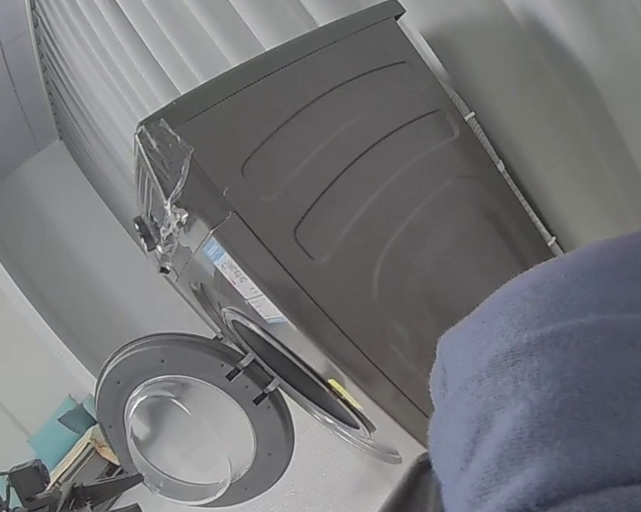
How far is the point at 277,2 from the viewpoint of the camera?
91.4cm

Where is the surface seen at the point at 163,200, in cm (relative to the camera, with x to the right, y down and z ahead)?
(-15.6, -5.2, 40.9)

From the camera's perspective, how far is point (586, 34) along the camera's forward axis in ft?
1.477

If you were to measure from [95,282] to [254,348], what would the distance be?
411.5 cm

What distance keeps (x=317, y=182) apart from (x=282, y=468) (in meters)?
0.752

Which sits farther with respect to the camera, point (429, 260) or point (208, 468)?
point (208, 468)

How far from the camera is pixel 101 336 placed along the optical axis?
13.769 ft

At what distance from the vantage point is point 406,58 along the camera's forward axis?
0.531 m

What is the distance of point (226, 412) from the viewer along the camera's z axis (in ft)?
2.956

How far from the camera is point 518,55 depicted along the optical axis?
0.602 metres

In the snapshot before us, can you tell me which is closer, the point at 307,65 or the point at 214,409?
the point at 307,65

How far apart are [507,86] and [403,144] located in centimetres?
28.5

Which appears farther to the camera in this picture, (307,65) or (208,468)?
(208,468)

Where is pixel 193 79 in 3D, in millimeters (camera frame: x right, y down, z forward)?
(-450, -576, 1340)

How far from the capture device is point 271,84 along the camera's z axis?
1.468 feet

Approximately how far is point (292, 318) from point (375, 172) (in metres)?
0.196

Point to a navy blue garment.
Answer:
(628,422)

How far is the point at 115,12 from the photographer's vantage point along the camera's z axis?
1502 millimetres
